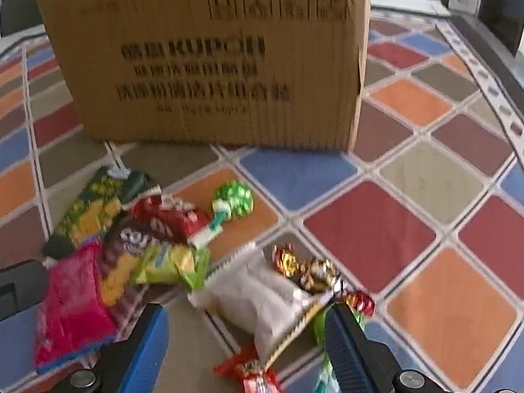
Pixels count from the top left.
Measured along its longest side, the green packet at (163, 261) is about 4.0 cm.
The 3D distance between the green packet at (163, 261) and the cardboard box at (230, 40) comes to 13.8 cm.
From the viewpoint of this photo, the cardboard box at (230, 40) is 19.8 cm away.
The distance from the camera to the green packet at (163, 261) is 18.7 cm.
